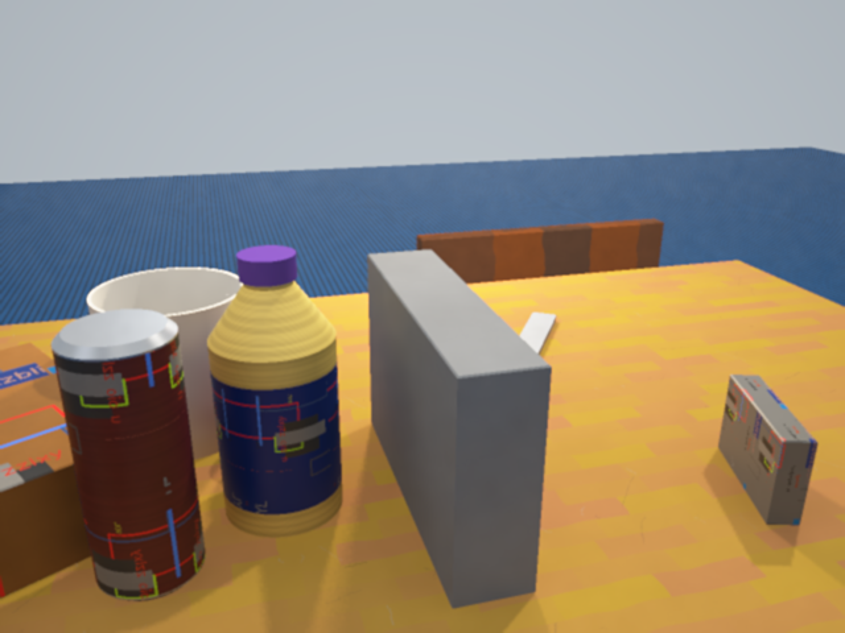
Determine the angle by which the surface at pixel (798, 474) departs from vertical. 0 degrees
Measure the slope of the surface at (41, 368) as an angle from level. 0 degrees
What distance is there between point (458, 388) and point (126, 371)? 14.1 cm
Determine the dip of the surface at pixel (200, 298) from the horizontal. 89 degrees
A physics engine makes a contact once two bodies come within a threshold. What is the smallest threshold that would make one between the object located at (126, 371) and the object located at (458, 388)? 11.2 cm
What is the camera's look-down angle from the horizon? 21 degrees
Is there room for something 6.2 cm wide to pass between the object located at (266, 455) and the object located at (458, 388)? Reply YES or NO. NO
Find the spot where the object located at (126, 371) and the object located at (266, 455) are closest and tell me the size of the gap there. 2.2 cm
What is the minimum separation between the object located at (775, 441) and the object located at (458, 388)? 14.6 cm
